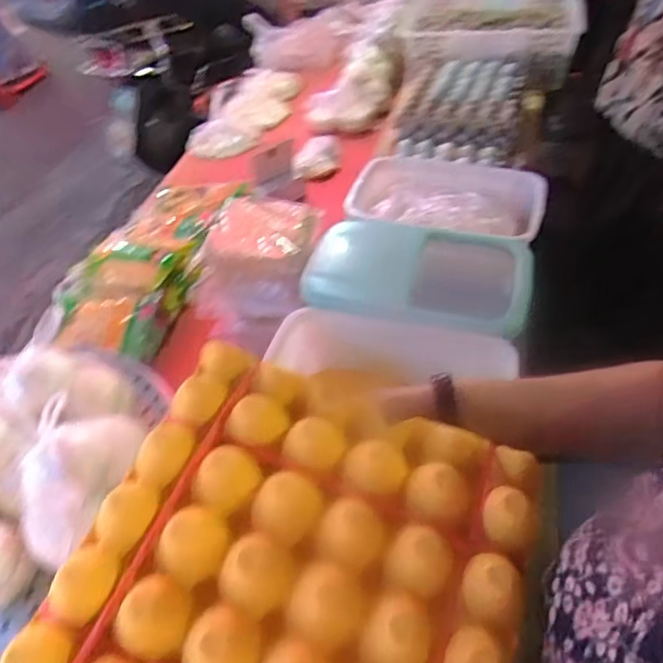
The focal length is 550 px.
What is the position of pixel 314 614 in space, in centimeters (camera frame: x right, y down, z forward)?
(-1.1, 18.0, 35.3)

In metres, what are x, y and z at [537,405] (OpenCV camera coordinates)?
(0.171, 0.062, 0.461)

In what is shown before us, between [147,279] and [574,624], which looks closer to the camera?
[574,624]

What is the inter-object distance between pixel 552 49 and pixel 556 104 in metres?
0.56

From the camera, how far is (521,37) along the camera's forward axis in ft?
5.52

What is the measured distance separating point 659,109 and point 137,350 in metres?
1.08

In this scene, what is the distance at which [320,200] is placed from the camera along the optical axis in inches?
59.30

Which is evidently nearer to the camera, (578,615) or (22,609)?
(578,615)

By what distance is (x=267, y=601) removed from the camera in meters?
0.36

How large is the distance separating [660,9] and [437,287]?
0.67 m

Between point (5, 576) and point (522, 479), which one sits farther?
point (5, 576)

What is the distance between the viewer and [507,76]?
1.52m

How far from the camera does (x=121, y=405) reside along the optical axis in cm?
90.7

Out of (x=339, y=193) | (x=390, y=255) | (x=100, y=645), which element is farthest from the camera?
(x=339, y=193)

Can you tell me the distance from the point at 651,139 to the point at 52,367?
43.71 inches

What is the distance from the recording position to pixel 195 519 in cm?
39.0

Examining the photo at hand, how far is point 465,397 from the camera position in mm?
462

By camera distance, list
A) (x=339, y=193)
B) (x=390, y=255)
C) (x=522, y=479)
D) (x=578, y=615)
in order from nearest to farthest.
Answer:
(x=578, y=615) < (x=522, y=479) < (x=390, y=255) < (x=339, y=193)

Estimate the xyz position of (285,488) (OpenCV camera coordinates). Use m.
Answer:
(-0.032, 0.109, 0.387)

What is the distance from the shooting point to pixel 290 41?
6.831ft

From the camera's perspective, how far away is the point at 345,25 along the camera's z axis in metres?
2.01

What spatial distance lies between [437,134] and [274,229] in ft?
2.15

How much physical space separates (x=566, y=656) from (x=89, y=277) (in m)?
1.12
